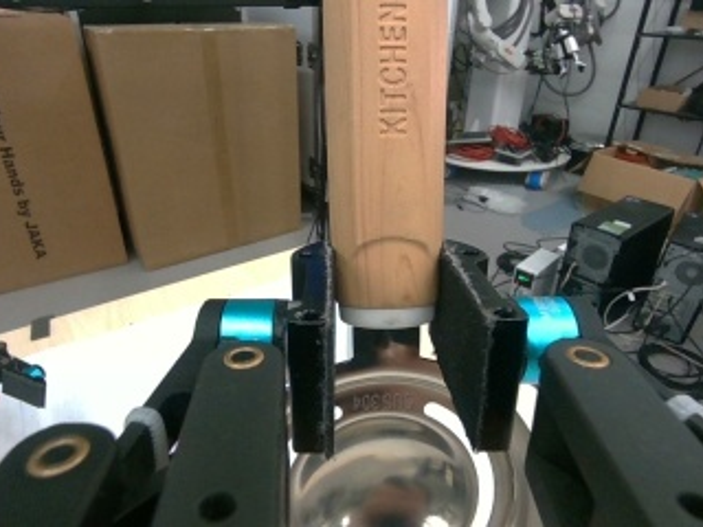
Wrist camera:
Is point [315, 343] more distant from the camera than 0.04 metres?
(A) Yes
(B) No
(A)
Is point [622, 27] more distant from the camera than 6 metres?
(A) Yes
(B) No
(B)
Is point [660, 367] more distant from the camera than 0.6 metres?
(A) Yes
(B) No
(A)
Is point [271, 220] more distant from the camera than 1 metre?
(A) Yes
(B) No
(A)
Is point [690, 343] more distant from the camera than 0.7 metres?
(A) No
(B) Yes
(B)
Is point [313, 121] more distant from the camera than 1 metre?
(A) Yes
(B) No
(A)
